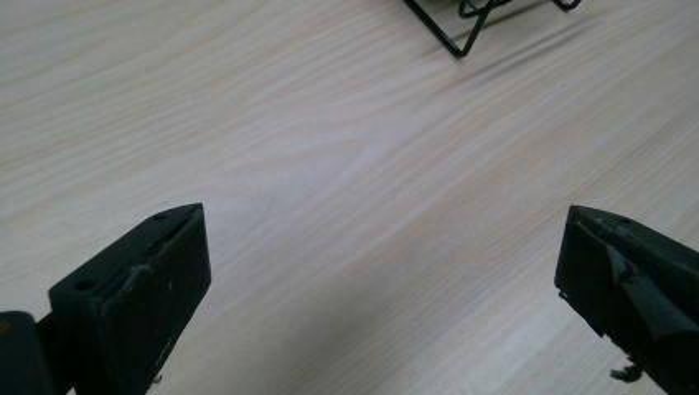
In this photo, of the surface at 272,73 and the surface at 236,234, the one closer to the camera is the surface at 236,234.
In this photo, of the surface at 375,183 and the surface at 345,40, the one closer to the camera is the surface at 375,183.
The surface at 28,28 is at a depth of 8.1 inches.
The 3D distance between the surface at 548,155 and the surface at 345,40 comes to 5.5 inches.
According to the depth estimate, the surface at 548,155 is 8.0 inches from the camera.
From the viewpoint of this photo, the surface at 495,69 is 8.9 inches away.
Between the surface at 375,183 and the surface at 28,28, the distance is 8.6 inches.
